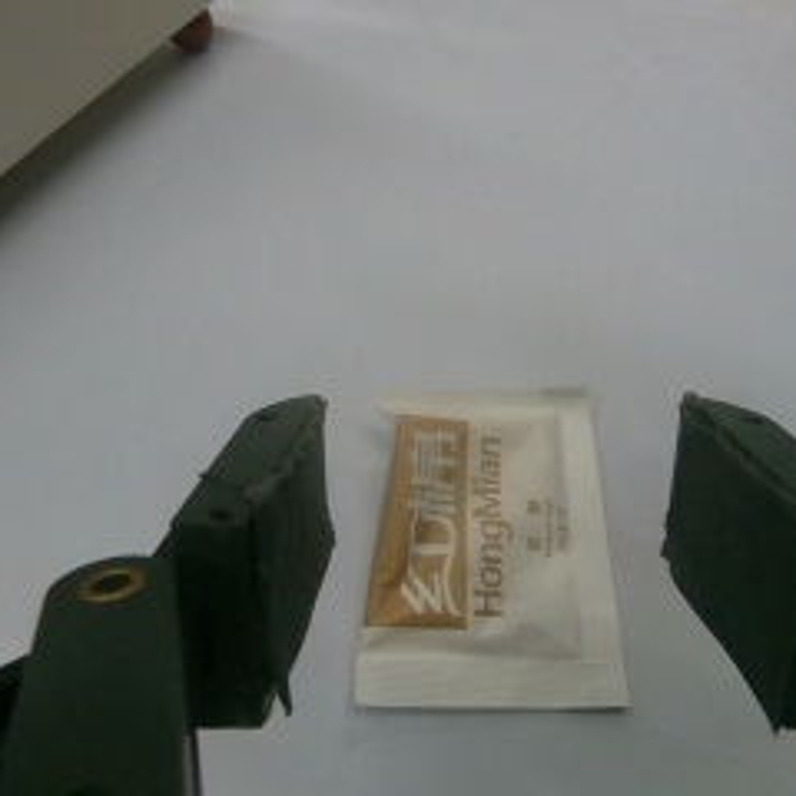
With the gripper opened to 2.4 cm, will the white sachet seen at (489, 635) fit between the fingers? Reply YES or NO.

NO

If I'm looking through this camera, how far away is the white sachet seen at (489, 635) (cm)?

Close to 13.9 cm.

